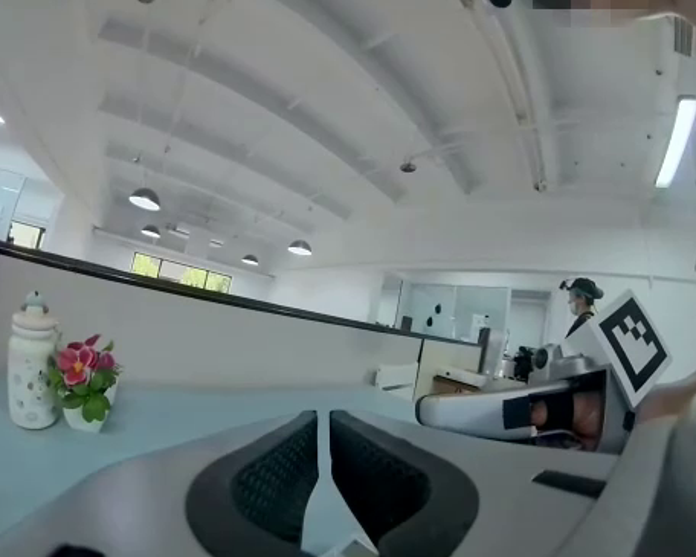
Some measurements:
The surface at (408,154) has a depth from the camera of 135 in.
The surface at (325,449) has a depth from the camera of 15 in.
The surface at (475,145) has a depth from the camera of 111 in.
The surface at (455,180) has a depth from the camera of 134 in.
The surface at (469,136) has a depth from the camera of 106 in.
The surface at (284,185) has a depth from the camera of 172 in.
